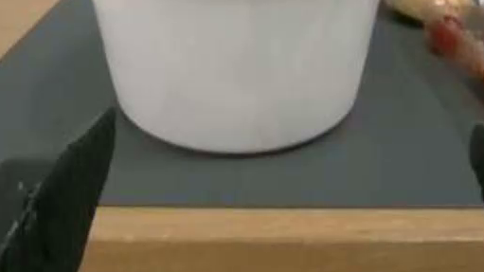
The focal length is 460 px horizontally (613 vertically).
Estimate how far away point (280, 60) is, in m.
0.275
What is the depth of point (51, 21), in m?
0.490
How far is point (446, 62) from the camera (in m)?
0.421
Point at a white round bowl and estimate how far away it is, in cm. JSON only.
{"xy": [235, 7], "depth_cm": 25.3}
